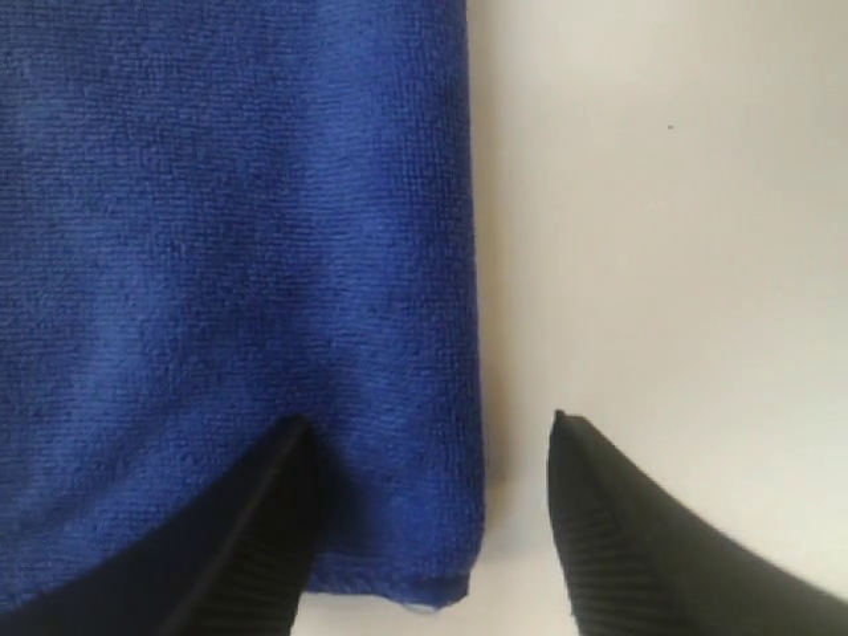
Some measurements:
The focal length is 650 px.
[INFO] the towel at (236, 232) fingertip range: 5.6 centimetres
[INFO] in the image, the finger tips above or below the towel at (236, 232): below
